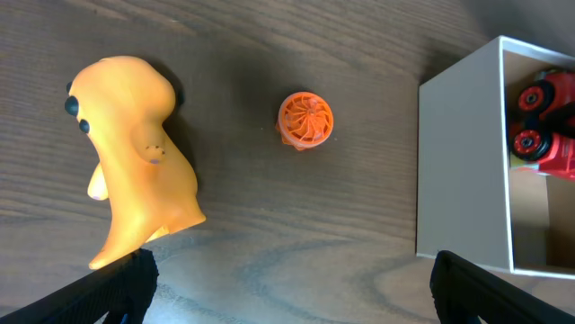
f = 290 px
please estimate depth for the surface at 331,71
That's 31.0 centimeters.

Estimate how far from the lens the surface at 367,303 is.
Somewhere near 27.5 centimeters.

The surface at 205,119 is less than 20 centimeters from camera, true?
No

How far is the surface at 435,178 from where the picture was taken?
28.6 centimeters, roughly.

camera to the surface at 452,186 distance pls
About 26.4 centimeters.

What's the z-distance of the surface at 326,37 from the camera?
It's roughly 31.6 centimeters from the lens.

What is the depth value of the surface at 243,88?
The camera is 28.2 centimeters from the surface at 243,88.

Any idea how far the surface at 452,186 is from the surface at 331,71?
roughly 16.4 centimeters

